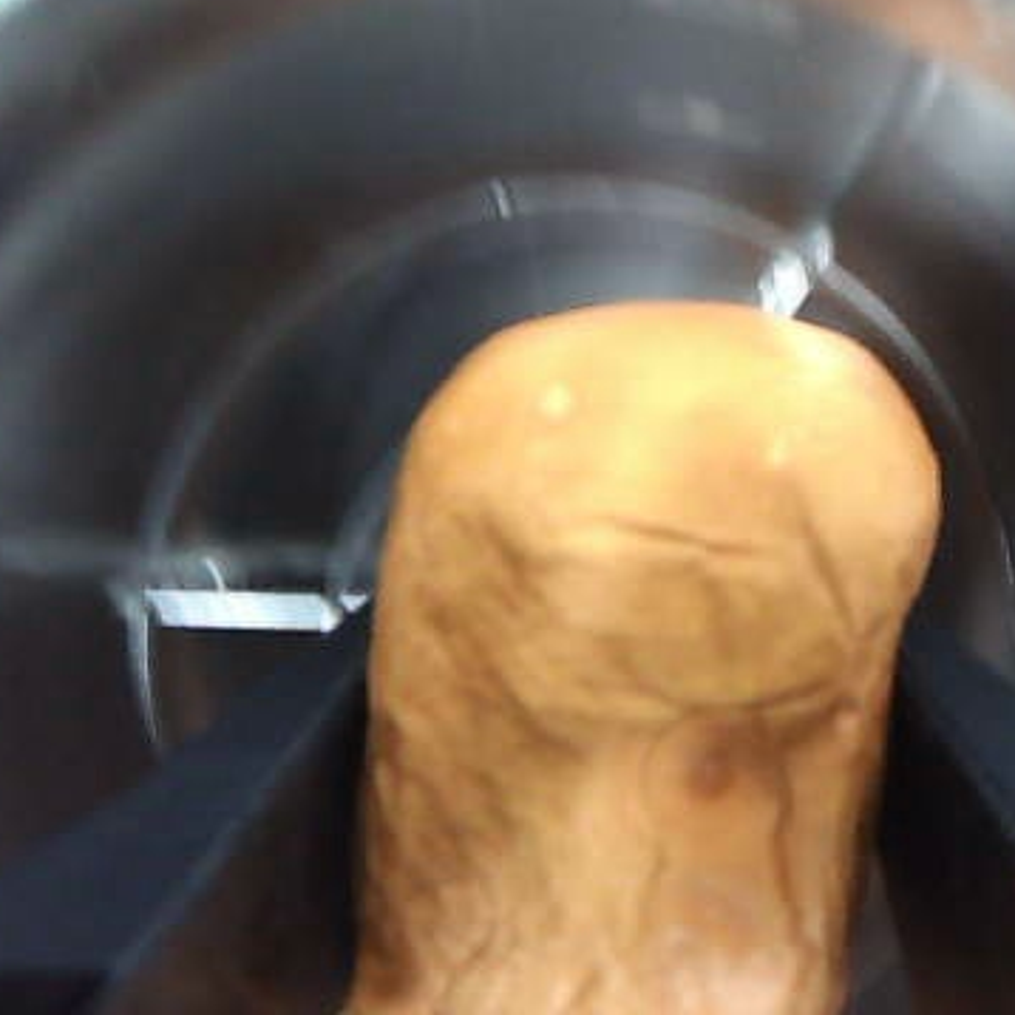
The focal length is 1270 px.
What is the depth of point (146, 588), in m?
0.152
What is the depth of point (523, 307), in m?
0.148
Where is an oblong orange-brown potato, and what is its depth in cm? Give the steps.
Position in the image: (664, 520)
Edge pixels: (374, 649), (889, 680)
Apparent size = √((889 − 374)² + (680 − 649)²) = 516 px
Actual size ≈ 3.7 cm
Depth = focal length × actual size ÷ apparent size = 1270 × 3.7 ÷ 516 = 9.1 cm
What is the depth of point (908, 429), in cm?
9.6
